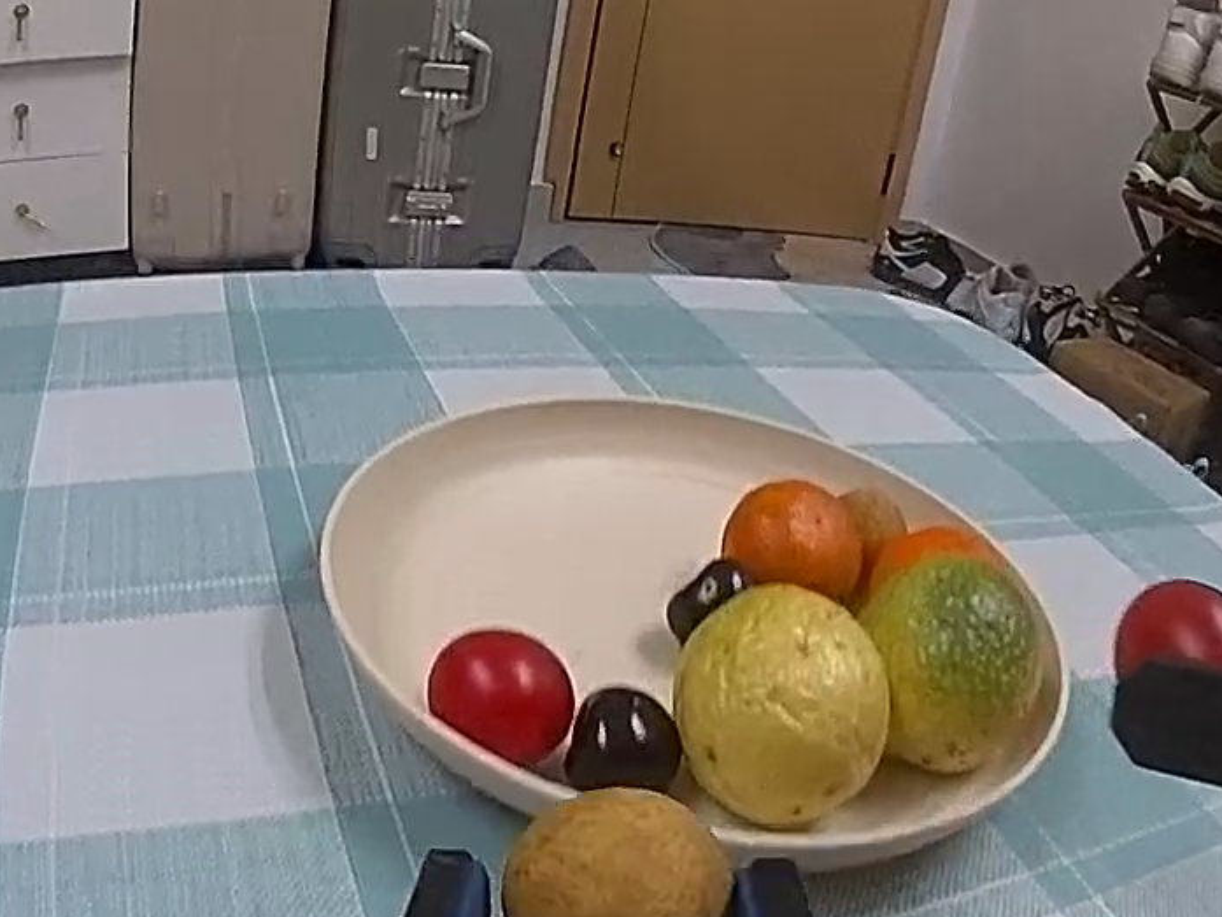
[request] Scanning this photo from bottom to top, which do you reach first, the yellow fruit located at 781,698 or the brown round fruit located at 616,888?
[reply] the brown round fruit
[request] When packing a bag, which of the yellow fruit located at 781,698 or the brown round fruit located at 616,888 is the less bulky item to fit in?
[reply] the brown round fruit
[request] Could the robot's hand less easily wrap fully around the brown round fruit located at 616,888 than around the yellow fruit located at 781,698?
[reply] no
